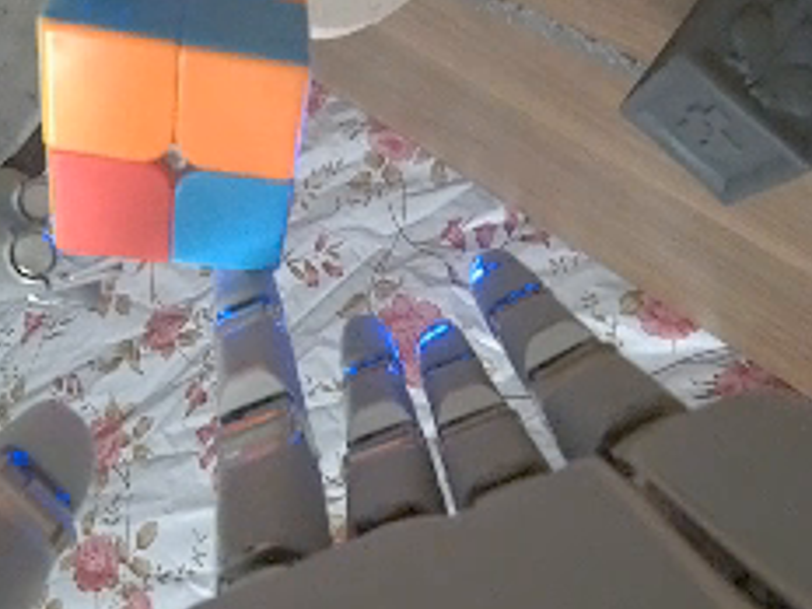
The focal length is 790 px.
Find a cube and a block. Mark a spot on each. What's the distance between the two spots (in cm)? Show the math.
Cube: at (173, 40), depth ≈ 14.2 cm
Block: at (232, 211), depth ≈ 16.2 cm
Gap across the image ≈ 2.7 cm
Depth gap = 16.2 − 14.2 = 2.0 cm
Distance = √(gap across the image² + depth gap²) = √(2.7² + 2.0²) = 3.4 cm
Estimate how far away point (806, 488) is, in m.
0.07
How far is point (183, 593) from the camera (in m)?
0.66
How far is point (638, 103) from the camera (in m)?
0.28
